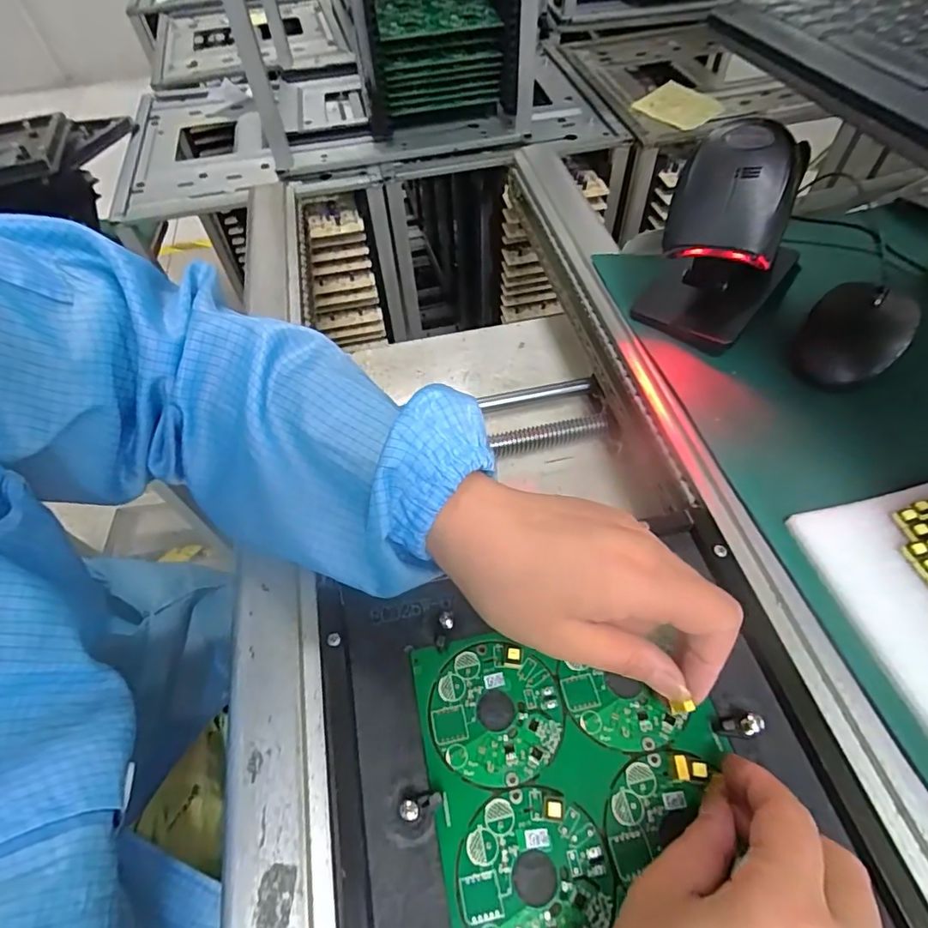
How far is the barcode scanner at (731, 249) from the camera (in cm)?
35.0
